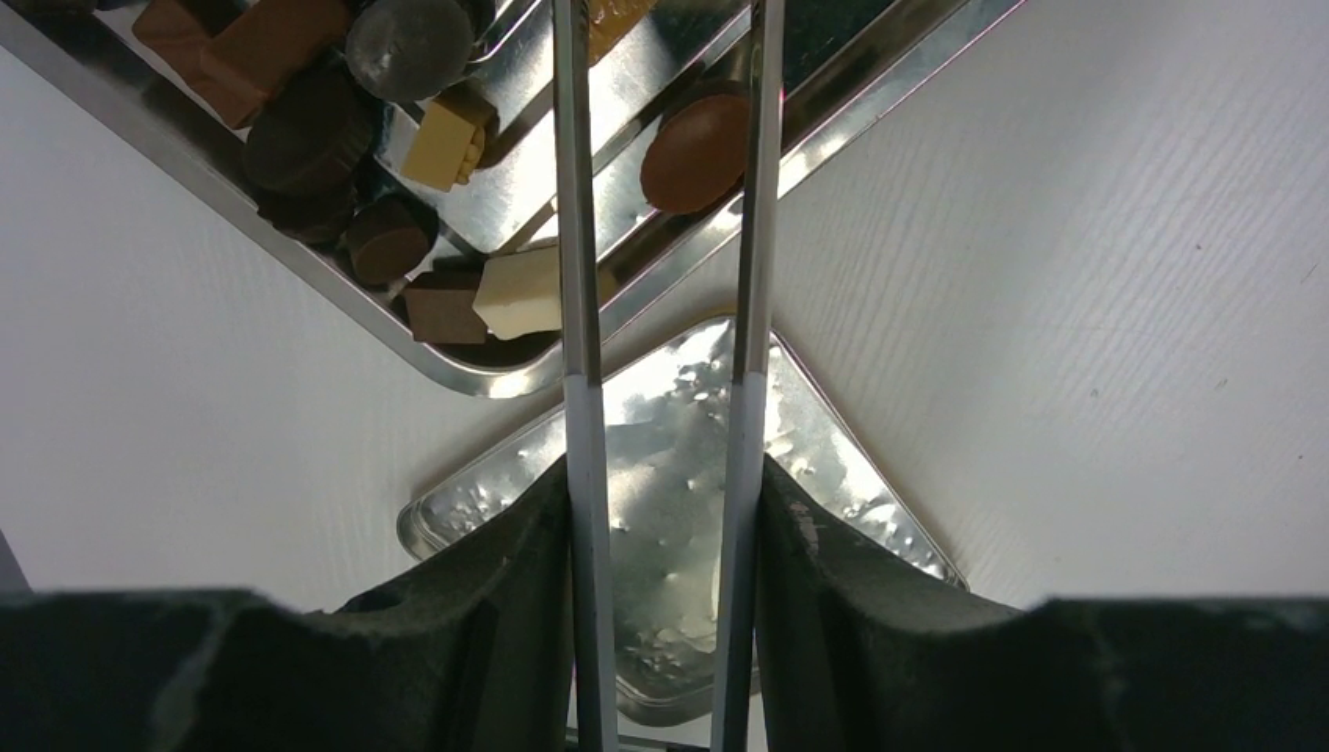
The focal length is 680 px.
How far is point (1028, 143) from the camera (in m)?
0.197
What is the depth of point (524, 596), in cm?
7.9
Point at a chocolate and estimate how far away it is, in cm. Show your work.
Location: (311, 133)
Edge pixels: (260, 187), (356, 96)
Span in pixels = sqrt((356 - 260)^2 + (187 - 96)^2) = 132 px
Actual span ≈ 3.6 cm
Distance = focal length * actual span / span in pixels = 680 * 3.6 / 132 = 18.5 cm
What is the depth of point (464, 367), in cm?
23.5
